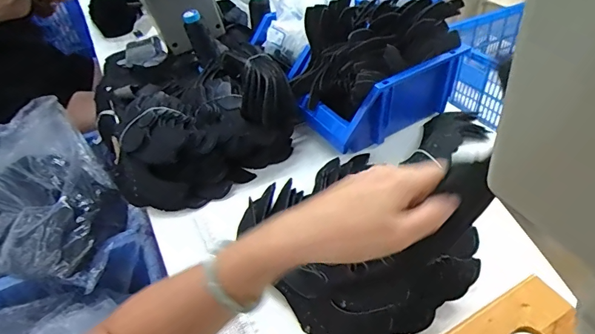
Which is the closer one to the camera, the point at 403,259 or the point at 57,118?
the point at 403,259

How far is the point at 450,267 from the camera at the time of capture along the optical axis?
41.9cm

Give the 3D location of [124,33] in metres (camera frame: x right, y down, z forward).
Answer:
(-0.516, -0.399, 1.192)

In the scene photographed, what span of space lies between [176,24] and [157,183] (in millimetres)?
547

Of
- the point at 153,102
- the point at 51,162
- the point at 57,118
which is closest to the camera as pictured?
the point at 153,102

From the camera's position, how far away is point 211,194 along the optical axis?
589 millimetres

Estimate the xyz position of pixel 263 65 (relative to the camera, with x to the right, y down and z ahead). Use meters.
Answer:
(-0.058, -0.176, 0.691)

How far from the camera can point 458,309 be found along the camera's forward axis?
0.43 meters

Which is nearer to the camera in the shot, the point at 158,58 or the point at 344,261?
the point at 344,261

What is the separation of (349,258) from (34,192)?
2.505 feet

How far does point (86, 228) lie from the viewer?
761 mm

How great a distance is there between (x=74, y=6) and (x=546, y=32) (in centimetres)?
213.7

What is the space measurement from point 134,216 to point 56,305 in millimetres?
211

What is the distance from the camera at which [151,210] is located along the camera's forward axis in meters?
0.57

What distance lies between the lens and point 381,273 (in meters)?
0.41

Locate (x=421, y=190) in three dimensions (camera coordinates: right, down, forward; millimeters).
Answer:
(86, 16, 278)

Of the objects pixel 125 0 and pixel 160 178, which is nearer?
pixel 160 178

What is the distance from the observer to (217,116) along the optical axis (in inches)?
24.21

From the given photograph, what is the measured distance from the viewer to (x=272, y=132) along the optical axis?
0.60 meters

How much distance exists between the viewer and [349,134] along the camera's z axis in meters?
0.60

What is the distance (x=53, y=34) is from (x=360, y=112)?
154.4 cm

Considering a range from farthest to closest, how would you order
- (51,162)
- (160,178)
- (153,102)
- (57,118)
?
(57,118), (51,162), (153,102), (160,178)

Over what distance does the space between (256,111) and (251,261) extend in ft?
1.09
